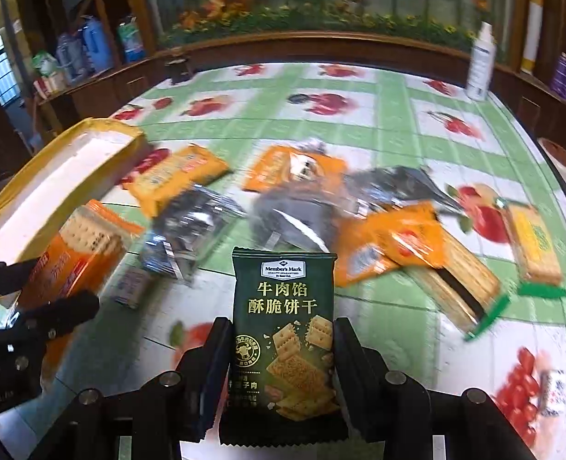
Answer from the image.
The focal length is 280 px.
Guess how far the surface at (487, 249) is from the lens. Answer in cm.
The depth is 20.2 centimeters.
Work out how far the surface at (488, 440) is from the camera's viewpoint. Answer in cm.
The depth is 4.2 centimeters.
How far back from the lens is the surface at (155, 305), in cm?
It's about 19.7 centimeters away.
